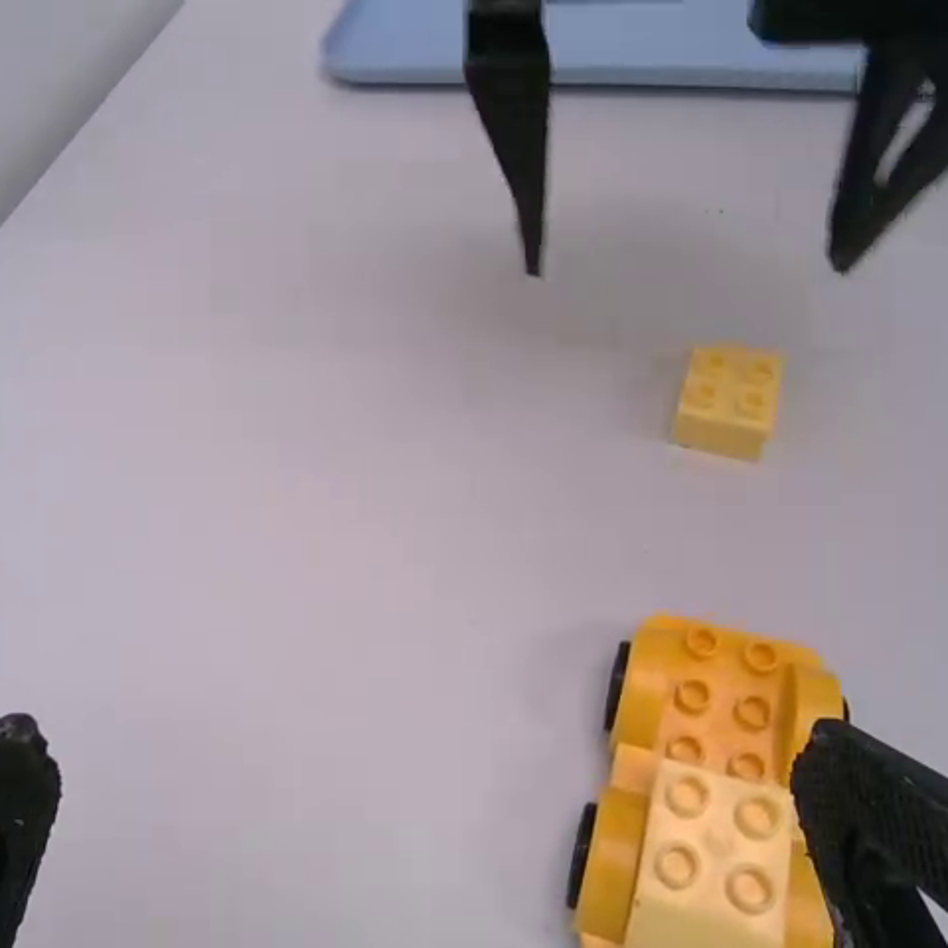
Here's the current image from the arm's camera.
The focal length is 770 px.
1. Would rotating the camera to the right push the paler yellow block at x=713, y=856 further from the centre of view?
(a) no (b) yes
a
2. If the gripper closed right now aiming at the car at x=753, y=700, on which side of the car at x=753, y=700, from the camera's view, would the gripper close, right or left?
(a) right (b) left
b
